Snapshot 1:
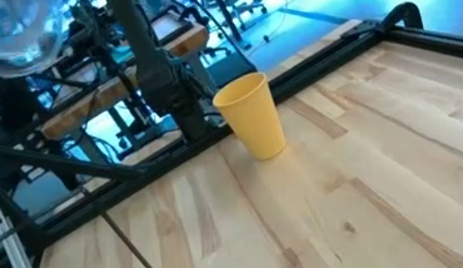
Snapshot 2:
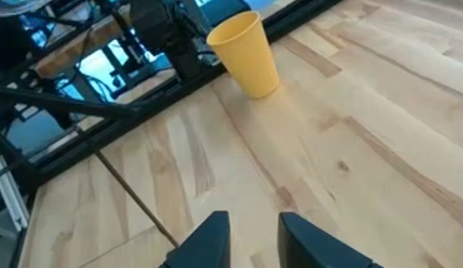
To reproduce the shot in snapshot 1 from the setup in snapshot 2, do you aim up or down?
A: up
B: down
A

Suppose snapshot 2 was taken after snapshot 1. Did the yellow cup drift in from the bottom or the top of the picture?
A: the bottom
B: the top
A

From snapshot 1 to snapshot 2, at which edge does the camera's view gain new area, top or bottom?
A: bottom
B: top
A

